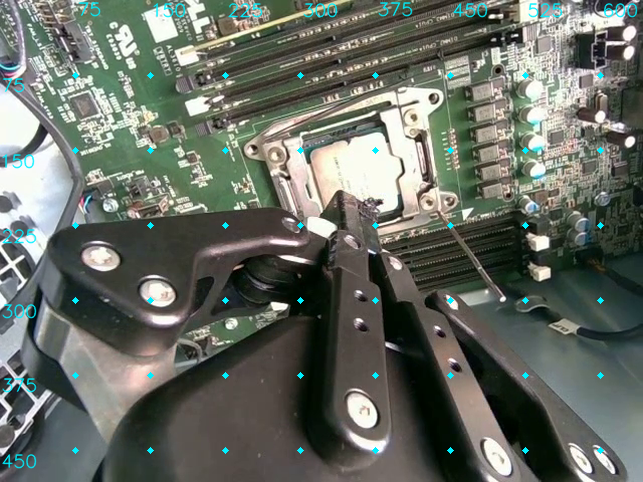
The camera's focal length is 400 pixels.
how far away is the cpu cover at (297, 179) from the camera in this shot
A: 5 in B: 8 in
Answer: B
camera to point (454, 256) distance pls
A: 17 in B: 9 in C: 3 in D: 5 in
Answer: B
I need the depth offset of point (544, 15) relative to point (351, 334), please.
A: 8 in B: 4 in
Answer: B
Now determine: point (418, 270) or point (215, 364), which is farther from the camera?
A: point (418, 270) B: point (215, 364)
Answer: A
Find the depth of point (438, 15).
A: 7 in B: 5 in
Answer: A
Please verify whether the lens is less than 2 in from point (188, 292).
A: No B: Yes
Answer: A
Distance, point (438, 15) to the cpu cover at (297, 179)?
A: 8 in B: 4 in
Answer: B
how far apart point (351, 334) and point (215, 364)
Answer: 1 in
